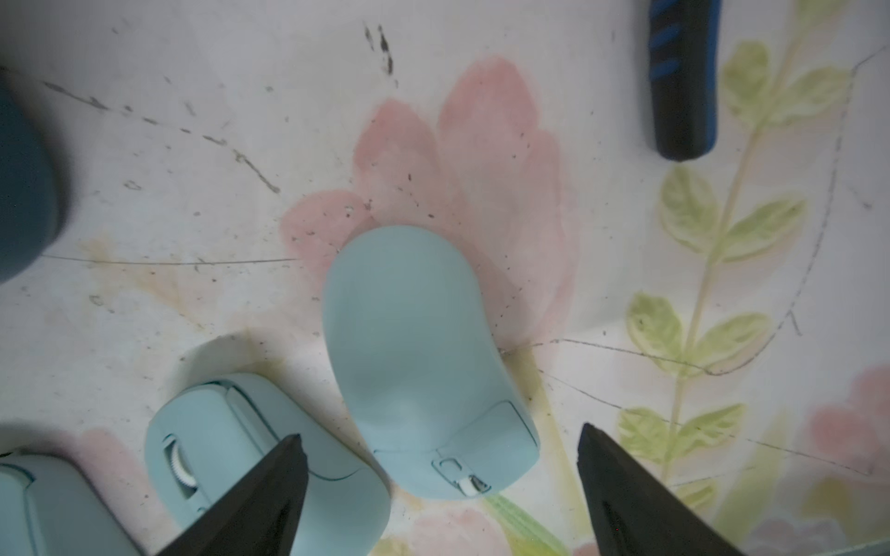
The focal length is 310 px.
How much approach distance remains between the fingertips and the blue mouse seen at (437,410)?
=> 5 millimetres
